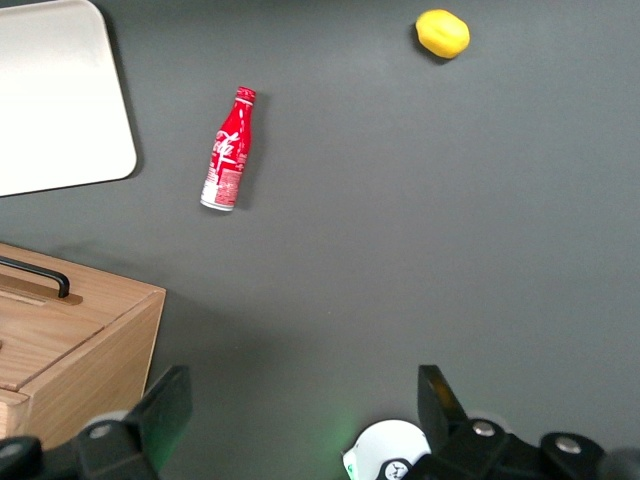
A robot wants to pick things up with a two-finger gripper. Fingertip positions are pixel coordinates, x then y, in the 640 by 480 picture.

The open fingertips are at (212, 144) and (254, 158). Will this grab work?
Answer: Yes

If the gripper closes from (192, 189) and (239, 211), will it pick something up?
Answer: No

